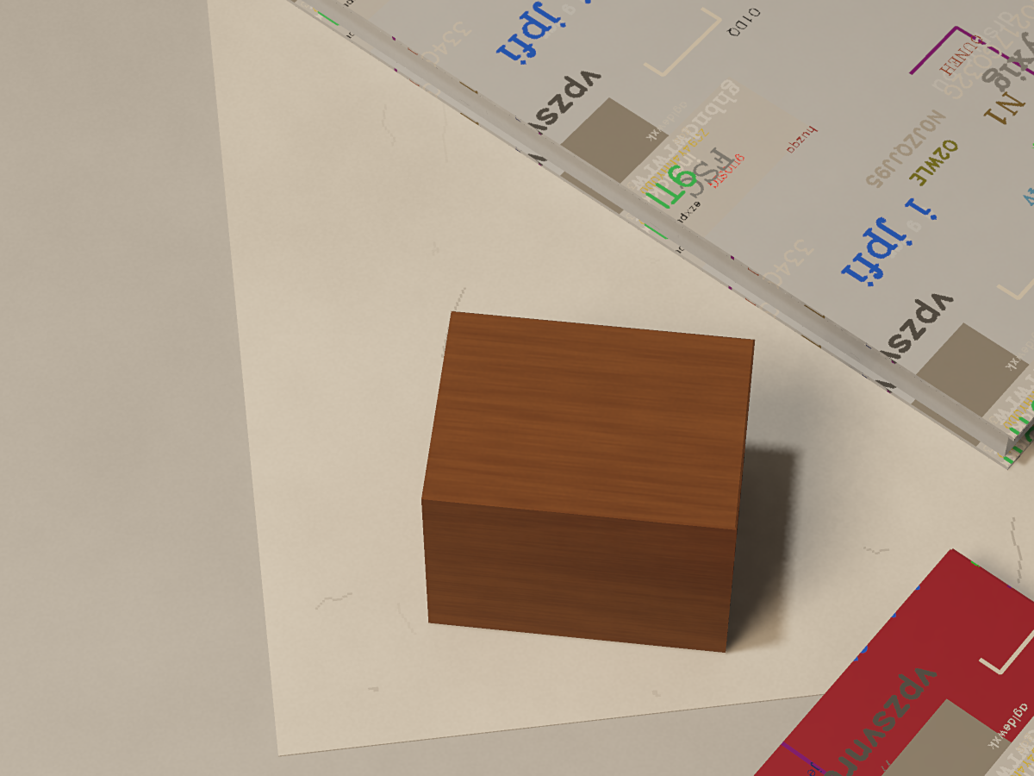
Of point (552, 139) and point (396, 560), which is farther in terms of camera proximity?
point (552, 139)

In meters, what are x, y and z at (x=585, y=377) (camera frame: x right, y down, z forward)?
(0.013, -0.002, 0.613)

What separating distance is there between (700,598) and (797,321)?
3.17 inches

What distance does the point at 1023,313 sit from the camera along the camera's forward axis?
66.1 centimetres

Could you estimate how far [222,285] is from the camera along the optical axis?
681 millimetres

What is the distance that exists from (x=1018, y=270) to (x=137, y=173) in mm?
184

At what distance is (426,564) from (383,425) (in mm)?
52

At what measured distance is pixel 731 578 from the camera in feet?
1.998

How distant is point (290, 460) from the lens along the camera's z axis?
657mm

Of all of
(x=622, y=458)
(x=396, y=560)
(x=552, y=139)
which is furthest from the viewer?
(x=552, y=139)

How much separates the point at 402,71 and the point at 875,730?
7.41 inches

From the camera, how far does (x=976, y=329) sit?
65.9cm

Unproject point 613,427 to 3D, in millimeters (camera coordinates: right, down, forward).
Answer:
(18, 7, 607)

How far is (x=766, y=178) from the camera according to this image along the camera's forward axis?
681 millimetres

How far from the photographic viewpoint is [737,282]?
2.226 feet

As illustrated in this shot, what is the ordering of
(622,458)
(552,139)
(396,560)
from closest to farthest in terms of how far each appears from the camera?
(622,458), (396,560), (552,139)

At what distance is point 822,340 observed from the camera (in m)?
0.671

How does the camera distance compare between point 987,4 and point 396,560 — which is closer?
point 396,560

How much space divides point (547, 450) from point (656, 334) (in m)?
0.032

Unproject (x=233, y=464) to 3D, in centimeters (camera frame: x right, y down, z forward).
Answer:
(-5.6, 1.5, 65.7)

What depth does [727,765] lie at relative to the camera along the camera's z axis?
619 millimetres

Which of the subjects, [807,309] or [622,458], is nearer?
[622,458]
